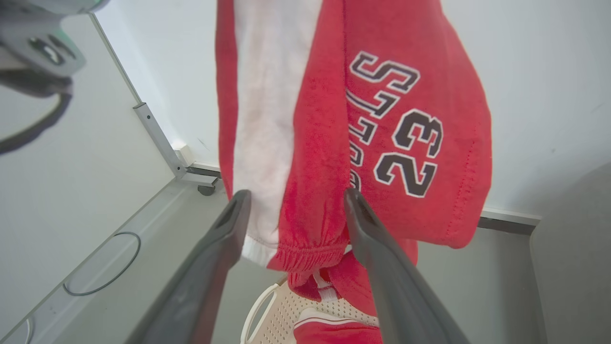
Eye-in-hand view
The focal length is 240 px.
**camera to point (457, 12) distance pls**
39.1 cm

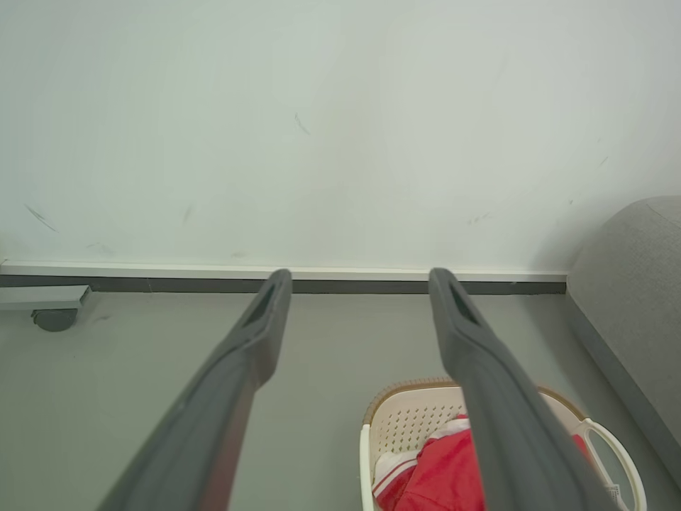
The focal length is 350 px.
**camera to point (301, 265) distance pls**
74.4 cm

